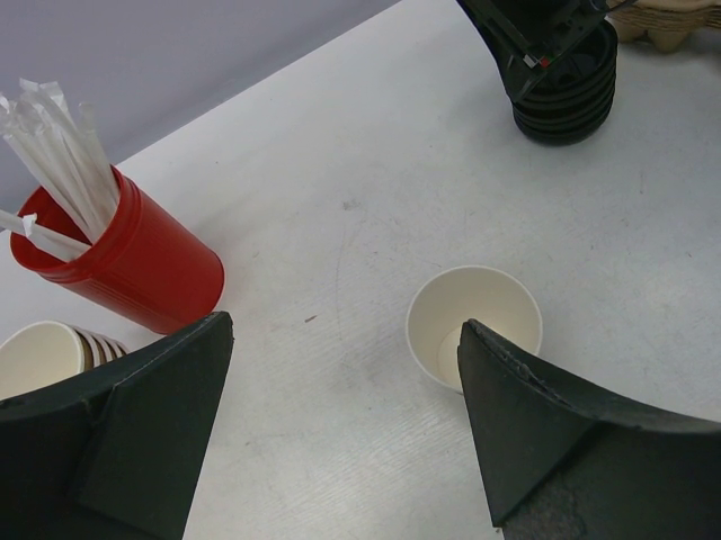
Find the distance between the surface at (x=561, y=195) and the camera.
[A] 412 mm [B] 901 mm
[A]
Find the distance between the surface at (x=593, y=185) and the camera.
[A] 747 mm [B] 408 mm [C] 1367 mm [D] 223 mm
[B]
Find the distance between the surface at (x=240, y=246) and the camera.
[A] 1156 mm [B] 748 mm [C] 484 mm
[C]
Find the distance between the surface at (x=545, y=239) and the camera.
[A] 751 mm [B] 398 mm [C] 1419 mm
[B]
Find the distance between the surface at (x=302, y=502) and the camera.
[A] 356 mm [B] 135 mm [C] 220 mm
[A]
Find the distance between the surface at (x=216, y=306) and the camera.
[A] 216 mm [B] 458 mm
[B]
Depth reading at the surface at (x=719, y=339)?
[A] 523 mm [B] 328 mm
[B]
